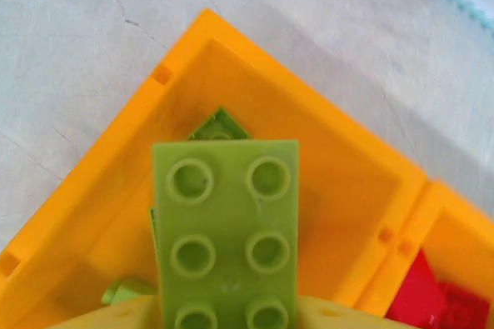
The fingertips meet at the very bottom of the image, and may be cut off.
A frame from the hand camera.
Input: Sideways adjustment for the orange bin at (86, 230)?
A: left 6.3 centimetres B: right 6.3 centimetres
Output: A
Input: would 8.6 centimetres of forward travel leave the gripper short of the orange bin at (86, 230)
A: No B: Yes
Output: A
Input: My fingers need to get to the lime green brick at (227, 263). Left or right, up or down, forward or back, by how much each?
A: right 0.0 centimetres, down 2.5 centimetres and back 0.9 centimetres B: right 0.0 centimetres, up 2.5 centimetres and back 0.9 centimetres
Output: B
